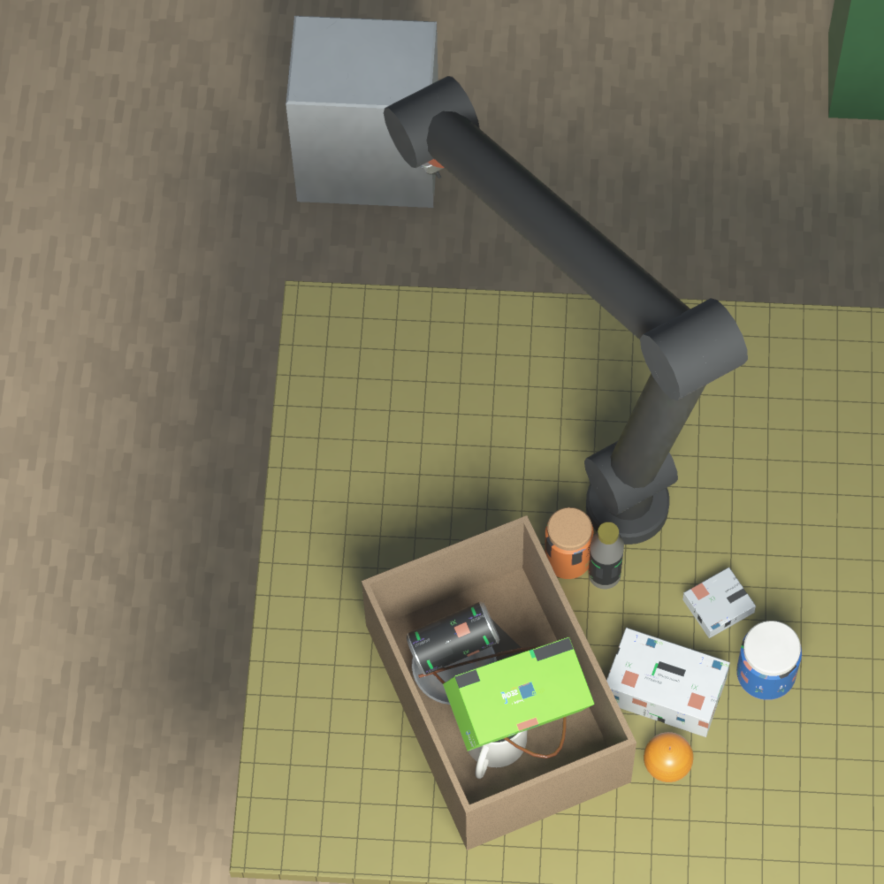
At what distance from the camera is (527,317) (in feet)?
15.055

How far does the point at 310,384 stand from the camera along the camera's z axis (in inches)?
178.89

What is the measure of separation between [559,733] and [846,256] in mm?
1550

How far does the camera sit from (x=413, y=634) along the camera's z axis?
13.799 ft

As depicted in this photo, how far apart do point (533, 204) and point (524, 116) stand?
5.596 ft

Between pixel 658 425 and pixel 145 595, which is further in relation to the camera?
pixel 145 595

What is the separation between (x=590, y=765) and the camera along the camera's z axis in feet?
13.478

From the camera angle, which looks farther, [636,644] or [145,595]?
[145,595]

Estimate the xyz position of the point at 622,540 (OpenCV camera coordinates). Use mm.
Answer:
(265, 145, 4299)

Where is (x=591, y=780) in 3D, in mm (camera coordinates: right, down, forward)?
(213, 481, 4169)

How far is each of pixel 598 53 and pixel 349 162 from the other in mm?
602

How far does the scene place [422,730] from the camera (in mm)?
4180

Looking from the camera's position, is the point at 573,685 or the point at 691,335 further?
the point at 573,685

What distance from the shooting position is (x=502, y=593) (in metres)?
4.384

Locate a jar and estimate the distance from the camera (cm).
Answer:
(769, 660), 422.0 cm

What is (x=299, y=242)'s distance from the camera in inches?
217.50

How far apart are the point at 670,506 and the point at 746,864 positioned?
1.869 ft

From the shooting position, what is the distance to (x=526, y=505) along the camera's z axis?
4450 millimetres
